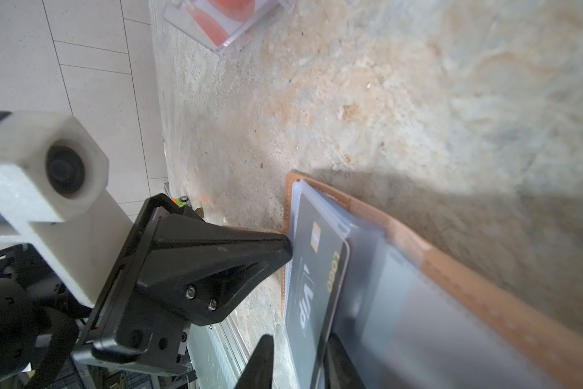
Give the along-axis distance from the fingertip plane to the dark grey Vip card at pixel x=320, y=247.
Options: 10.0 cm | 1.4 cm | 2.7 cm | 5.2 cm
2.7 cm
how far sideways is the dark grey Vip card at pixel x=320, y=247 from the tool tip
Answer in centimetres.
Right by 1.1 cm.
